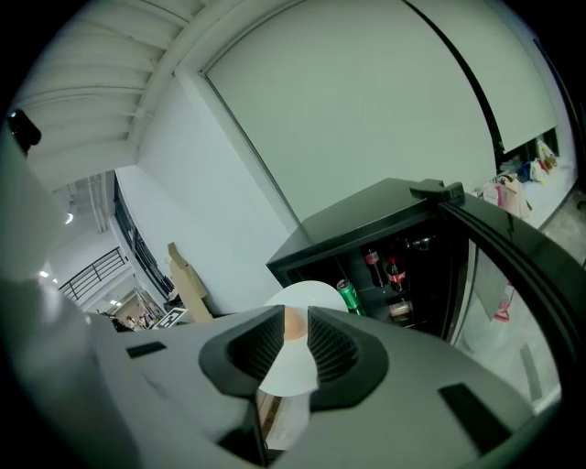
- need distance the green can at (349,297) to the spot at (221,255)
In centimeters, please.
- 101.3 cm
